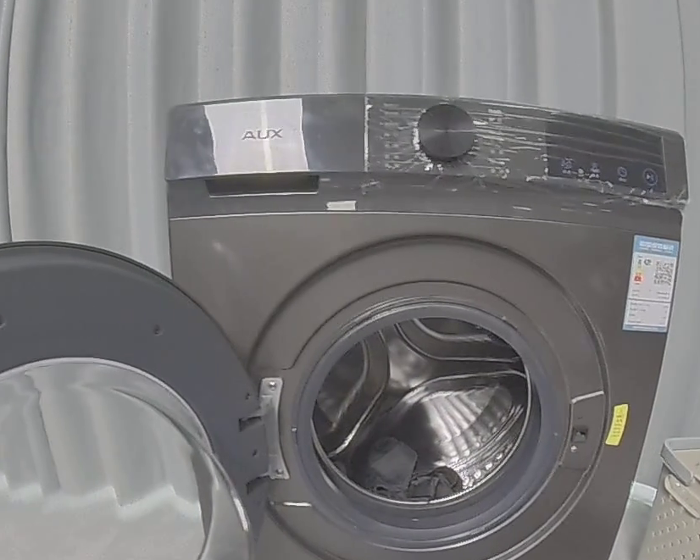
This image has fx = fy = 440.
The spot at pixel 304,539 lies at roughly 51.1 cm from the camera.
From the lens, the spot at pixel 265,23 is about 96.8 cm away.
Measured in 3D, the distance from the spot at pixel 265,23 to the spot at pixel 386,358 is 79.8 cm.
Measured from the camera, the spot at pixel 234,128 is 46.3 cm away.
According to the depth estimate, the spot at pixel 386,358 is 77.7 cm from the camera.
